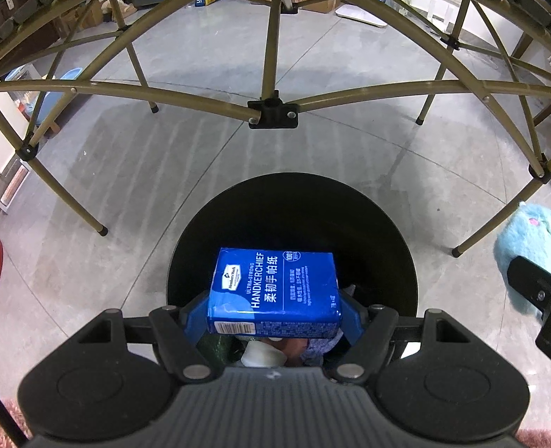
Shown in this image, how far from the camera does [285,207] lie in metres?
0.30

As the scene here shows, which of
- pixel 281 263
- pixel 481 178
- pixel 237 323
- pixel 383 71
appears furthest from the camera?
pixel 383 71

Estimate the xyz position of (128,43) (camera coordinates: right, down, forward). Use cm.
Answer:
(-13.0, -16.2, 16.4)

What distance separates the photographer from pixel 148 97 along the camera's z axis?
20.9cm

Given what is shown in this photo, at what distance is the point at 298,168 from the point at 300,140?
92mm

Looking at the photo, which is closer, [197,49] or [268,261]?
[268,261]

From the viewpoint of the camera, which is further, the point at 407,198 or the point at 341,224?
the point at 407,198

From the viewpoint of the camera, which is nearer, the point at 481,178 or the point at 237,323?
the point at 237,323

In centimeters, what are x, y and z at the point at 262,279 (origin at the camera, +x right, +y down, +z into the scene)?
(-0.7, 3.1, 14.3)

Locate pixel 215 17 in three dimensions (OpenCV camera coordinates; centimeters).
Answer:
(-34.4, -119.8, 114.3)

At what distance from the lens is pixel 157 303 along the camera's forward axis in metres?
0.47

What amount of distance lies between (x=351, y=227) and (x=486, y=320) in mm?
474

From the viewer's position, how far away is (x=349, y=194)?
25.0 centimetres

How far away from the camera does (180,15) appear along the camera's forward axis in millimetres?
1233

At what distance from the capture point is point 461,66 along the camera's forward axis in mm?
150

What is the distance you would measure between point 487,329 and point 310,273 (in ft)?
1.90

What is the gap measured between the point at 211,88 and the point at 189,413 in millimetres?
897

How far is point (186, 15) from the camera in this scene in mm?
1220

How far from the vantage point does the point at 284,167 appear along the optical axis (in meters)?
0.61

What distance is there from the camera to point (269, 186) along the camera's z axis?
0.862 feet

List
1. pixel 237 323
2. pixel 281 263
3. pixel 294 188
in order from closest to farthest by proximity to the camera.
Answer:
1. pixel 237 323
2. pixel 281 263
3. pixel 294 188

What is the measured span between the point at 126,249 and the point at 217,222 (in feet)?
1.25

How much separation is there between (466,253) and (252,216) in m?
0.53
